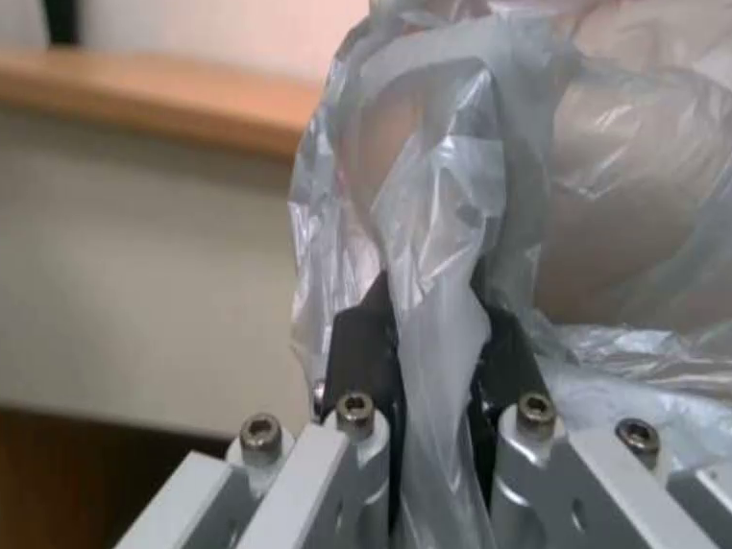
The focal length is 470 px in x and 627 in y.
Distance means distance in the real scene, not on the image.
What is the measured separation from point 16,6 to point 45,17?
6.5cm

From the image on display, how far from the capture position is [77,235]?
10.66 inches

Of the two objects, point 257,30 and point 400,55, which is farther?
point 257,30

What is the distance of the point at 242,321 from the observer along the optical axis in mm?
283

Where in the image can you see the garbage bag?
(592, 195)

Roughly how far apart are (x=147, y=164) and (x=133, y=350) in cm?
8.9

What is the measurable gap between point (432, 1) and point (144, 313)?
0.733 ft

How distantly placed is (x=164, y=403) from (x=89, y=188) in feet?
0.35

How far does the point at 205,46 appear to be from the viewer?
0.56m

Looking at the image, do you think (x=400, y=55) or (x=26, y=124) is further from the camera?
(x=26, y=124)

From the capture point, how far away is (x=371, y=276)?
0.448 ft

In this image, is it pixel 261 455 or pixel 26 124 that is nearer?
pixel 261 455

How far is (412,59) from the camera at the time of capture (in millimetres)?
123

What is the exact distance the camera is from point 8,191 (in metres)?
0.26

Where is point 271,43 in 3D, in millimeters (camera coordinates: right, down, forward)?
(-110, -202, 559)

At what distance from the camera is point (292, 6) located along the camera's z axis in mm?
550

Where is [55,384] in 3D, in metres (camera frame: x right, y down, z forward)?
(-0.195, 0.052, 0.296)

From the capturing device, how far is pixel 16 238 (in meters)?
0.27
